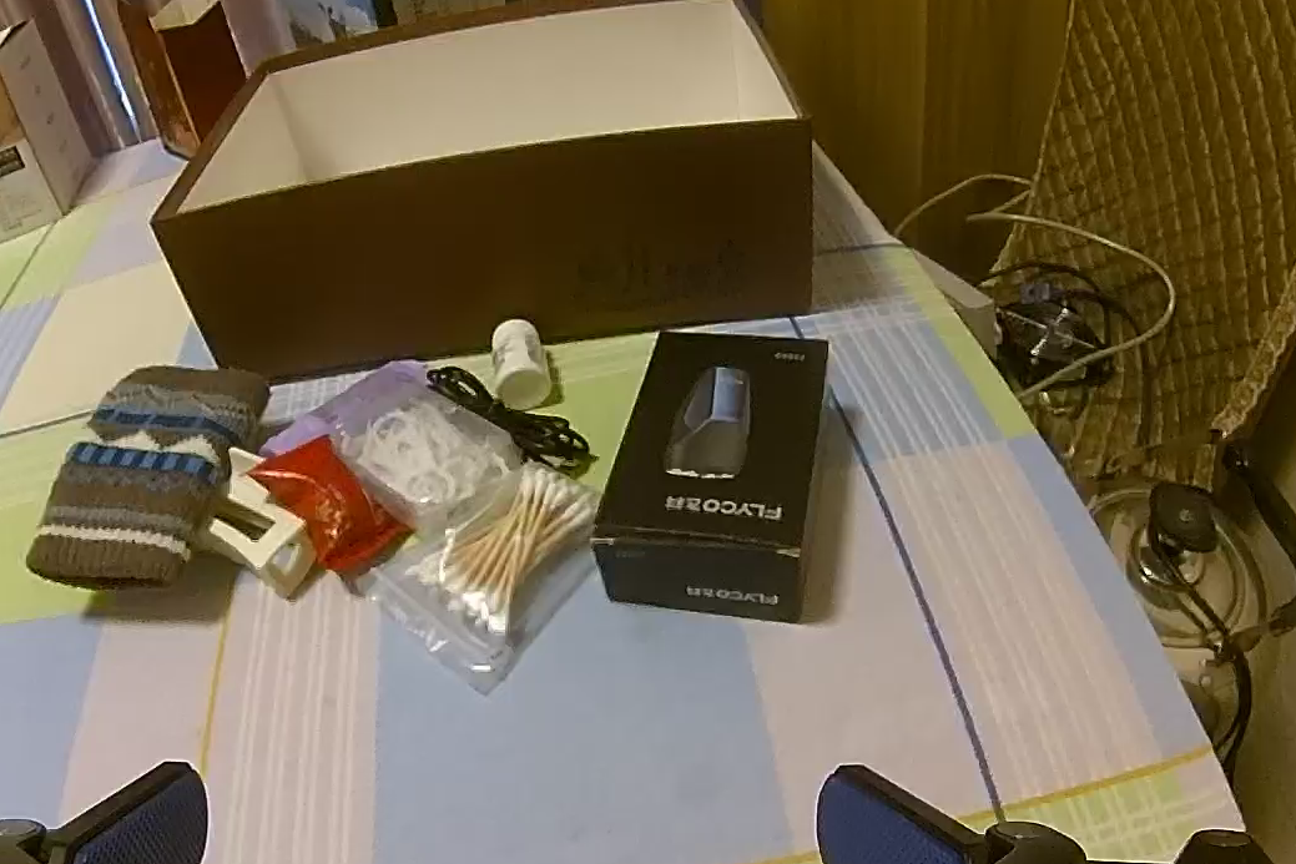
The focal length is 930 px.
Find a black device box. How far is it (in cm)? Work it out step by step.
Position in the image: (712, 476)
Edges: (615, 460), (811, 482)
Span in pixels = sqrt((811 - 615)**2 + (482 - 460)**2) = 197 px
Real span ~ 7.7 cm
Depth = focal length * real span / span in pixels = 930 * 7.7 / 197 = 36.4 cm
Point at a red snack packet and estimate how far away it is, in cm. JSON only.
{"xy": [311, 481], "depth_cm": 40.2}
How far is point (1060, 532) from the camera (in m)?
0.35
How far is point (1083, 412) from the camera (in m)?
0.81
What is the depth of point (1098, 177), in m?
0.77
